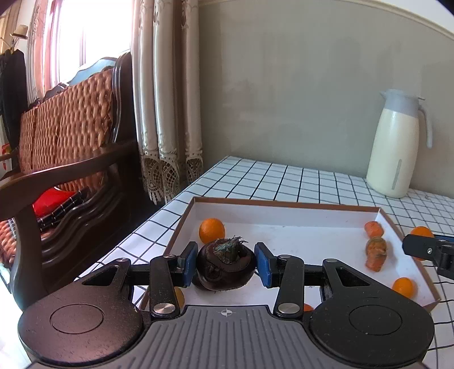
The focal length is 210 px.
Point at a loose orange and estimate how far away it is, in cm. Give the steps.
Pixel: (211, 230)
Edge pixels: (198, 234), (224, 225)
Span in the image = √((224 - 198)² + (234 - 225)²) = 28 px
True span ≈ 3.7 cm
Distance from the camera = focal length × true span / span in the image = 210 × 3.7 / 28 = 27.8 cm
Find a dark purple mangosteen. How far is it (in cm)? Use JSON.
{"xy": [226, 265], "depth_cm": 12.6}
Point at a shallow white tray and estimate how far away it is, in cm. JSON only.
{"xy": [284, 205], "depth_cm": 32.8}
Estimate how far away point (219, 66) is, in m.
0.568
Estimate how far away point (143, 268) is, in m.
0.093
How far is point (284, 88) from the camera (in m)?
0.530
